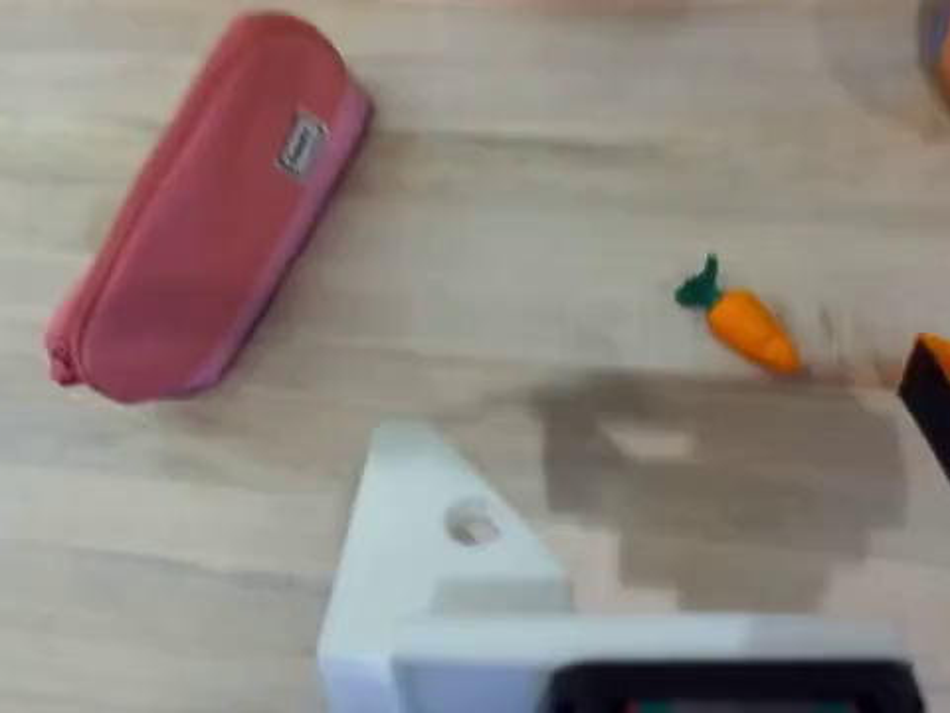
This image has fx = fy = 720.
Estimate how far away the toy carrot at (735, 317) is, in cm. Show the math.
True size ≈ 8.0 cm
Endpoints: (693, 275), (791, 373)
Size in the image = √((791 - 693)² + (373 - 275)²) = 139 px
Depth = focal length · true size / size in the image = 720 · 8.0 / 139 = 41.4 cm
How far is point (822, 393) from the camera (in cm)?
40.3
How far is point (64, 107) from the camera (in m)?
0.524
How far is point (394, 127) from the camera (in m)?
0.485
